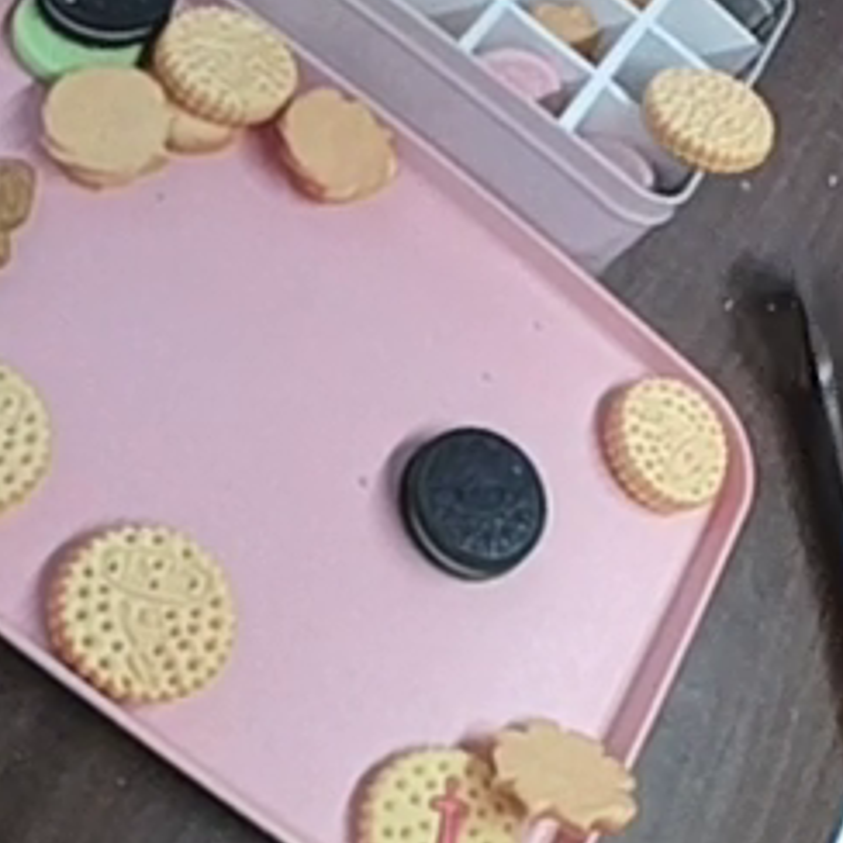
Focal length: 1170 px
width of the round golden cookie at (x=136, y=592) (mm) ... 48
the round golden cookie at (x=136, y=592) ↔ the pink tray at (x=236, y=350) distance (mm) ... 85
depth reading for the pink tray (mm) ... 339
